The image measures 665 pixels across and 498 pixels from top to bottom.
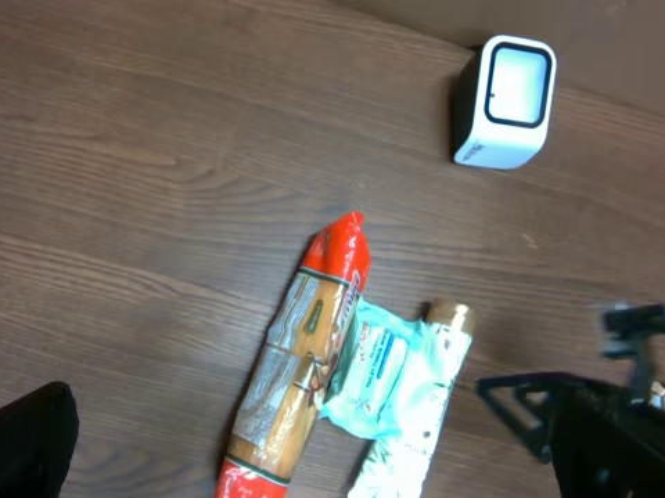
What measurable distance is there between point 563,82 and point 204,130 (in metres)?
0.470

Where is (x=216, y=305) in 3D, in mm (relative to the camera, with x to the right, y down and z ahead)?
(-115, 55, 439)

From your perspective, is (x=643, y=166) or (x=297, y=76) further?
(x=643, y=166)

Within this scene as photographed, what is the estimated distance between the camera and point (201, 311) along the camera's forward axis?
434 mm

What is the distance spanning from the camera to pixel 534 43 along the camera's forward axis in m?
0.490

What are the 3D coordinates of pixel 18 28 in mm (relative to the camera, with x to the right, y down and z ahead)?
(-331, -233, 452)

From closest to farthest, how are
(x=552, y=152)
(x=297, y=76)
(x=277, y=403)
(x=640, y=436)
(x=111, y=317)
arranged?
(x=640, y=436) → (x=277, y=403) → (x=111, y=317) → (x=297, y=76) → (x=552, y=152)

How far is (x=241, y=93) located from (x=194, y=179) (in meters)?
0.115

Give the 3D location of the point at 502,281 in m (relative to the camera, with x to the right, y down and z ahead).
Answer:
(0.192, 0.037, 0.521)

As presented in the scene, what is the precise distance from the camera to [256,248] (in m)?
0.461

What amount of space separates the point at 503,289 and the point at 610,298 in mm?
142

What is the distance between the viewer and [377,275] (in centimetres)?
48.6

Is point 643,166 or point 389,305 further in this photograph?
point 643,166

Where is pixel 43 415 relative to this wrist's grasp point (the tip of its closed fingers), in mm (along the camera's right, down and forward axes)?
(-44, -5, -20)

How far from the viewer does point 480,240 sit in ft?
1.726

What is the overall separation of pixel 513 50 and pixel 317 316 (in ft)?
1.147

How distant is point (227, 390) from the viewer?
42.4cm

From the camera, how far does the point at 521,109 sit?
495mm

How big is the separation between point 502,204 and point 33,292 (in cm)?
50.8

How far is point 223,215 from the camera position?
46.1cm

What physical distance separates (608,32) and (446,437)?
49.1cm

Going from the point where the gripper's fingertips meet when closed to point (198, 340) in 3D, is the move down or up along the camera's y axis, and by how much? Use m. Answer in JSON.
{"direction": "down", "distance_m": 0.055}

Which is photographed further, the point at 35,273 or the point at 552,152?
the point at 552,152

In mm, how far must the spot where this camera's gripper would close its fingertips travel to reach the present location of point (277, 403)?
306

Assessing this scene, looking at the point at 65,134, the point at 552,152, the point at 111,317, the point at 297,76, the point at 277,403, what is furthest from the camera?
the point at 552,152

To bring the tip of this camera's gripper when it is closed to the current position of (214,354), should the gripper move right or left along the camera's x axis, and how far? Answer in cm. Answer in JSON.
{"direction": "left", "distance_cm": 10.8}

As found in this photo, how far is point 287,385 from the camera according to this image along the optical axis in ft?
1.271
